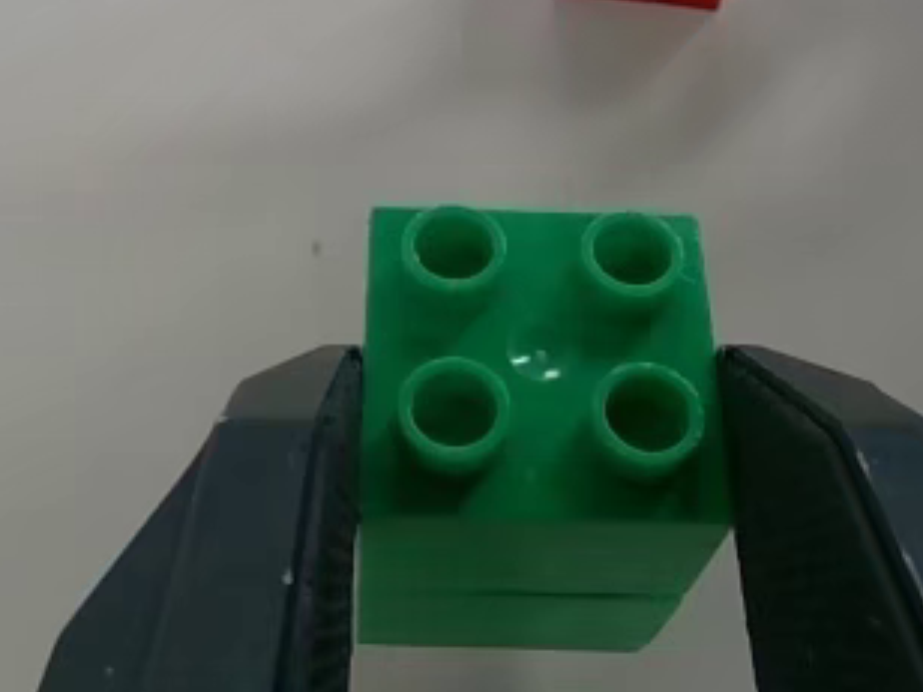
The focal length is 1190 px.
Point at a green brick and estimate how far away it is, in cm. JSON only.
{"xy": [555, 459], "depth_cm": 9.6}
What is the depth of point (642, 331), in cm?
10.2
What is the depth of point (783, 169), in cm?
19.0
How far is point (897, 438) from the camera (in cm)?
7.5
